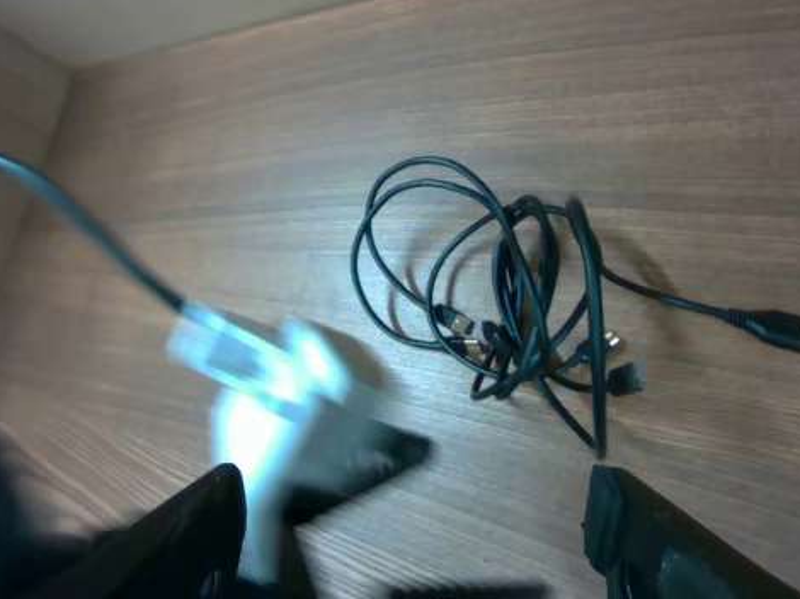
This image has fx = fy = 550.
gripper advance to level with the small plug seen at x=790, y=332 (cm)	21.0
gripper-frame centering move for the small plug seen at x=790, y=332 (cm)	right: 21.3 / down: 8.3
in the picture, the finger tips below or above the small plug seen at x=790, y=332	below
